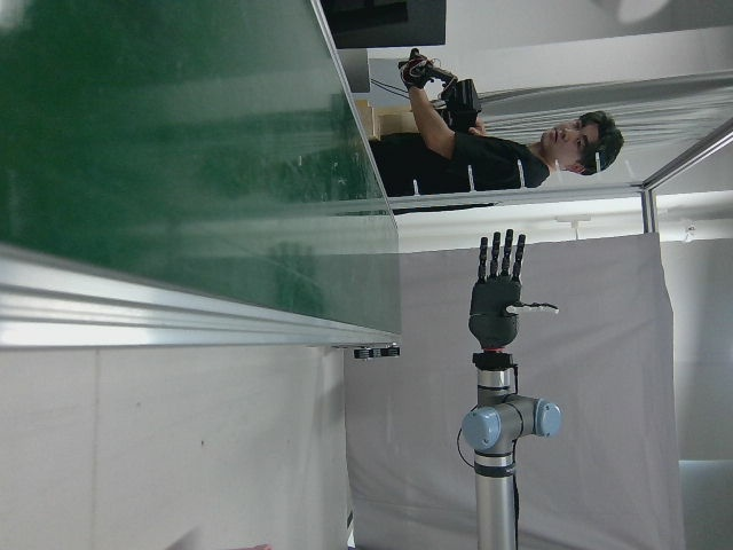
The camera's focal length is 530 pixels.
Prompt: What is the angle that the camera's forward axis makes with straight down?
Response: 83 degrees.

